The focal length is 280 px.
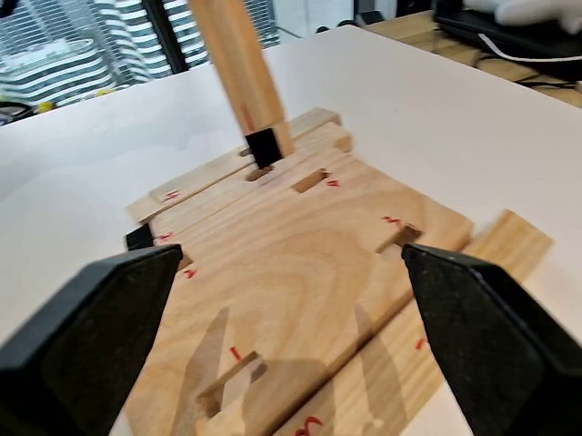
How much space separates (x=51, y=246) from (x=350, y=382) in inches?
11.04

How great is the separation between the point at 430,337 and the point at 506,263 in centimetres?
13.2

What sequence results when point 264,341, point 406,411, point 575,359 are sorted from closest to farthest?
point 575,359
point 406,411
point 264,341

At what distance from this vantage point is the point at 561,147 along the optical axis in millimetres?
272

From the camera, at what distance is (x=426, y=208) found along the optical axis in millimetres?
206

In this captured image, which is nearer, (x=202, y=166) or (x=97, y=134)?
(x=202, y=166)

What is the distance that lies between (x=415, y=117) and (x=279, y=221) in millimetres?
234

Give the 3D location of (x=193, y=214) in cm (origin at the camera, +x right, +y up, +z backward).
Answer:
(-8.2, 1.6, -23.2)

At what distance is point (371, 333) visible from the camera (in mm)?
153

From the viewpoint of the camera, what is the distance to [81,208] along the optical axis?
0.928ft

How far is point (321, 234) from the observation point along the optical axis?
0.656 ft

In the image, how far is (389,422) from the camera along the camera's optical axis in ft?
0.413

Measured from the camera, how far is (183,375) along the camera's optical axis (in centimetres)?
14.6

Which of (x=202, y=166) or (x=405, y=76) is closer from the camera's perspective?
(x=202, y=166)

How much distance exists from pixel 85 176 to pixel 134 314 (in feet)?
1.073

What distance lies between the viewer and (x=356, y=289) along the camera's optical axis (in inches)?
6.63

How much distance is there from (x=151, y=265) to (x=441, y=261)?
0.267 ft

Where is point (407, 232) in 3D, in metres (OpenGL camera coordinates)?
(0.082, 0.001, -0.193)

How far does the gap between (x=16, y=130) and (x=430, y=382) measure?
2.008 feet

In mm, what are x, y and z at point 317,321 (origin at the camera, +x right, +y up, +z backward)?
(16, -50, -158)

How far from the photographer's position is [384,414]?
128 millimetres

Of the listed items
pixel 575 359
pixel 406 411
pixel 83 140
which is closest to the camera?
pixel 575 359

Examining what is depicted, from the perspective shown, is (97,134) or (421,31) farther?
(421,31)
